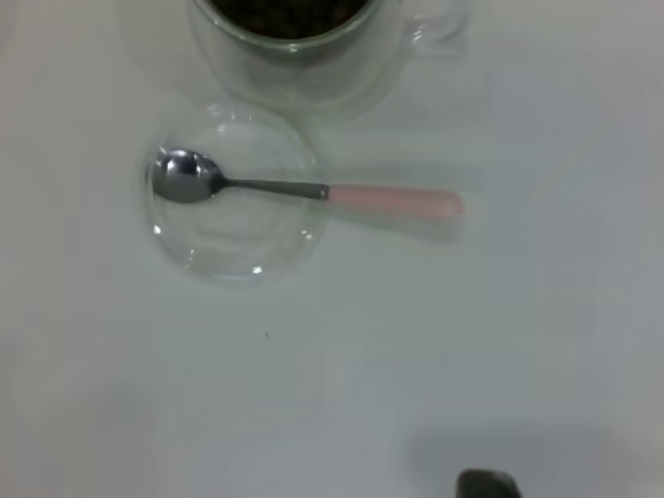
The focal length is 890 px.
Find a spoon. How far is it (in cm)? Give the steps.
Pixel: (187, 177)
Edge pixels: (151, 171), (448, 219)
Size in the image = √((448 - 151)² + (219 - 171)²) = 301 px
Real size ≈ 14.6 cm
Distance = focal length · real size / size in the image = 890 · 14.6 / 301 = 43.2 cm
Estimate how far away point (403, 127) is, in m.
0.441
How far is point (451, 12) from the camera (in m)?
0.455
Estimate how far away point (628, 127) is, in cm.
43.8
